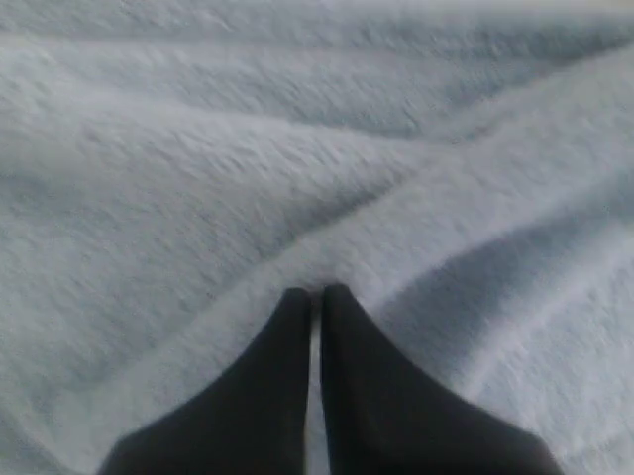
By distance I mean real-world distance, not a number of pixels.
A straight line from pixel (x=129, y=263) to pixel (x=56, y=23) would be 7 centimeters long.
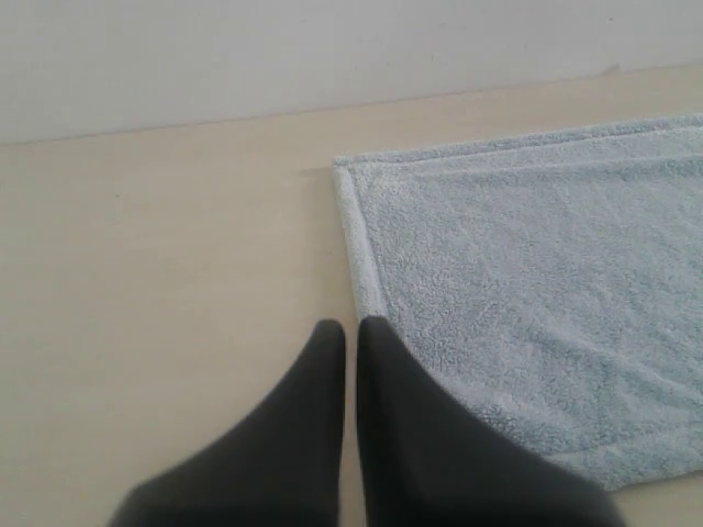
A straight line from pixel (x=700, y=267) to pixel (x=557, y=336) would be 12 centimeters long.
